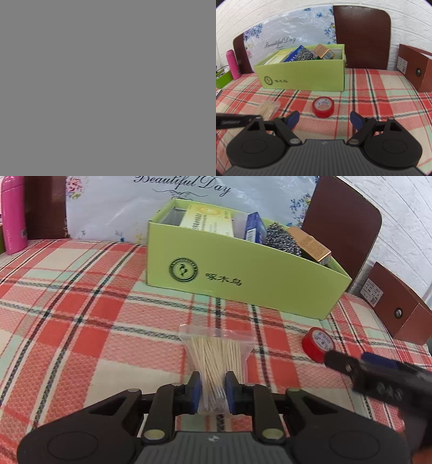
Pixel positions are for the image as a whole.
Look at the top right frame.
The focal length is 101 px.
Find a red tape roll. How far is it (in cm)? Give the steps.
Pixel: (323, 107)
Opposite edges: (312, 107), (334, 107)
Size in the image = 334 - 312 = 22 px
Real size ~ 4.5 cm
Distance from the camera = focal length * real size / size in the image = 101 * 4.5 / 22 = 20.7 cm
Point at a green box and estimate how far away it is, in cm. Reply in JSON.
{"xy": [302, 76], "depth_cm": 24.9}
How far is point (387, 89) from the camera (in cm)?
24.0
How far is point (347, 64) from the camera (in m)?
0.379
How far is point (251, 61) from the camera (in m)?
0.442
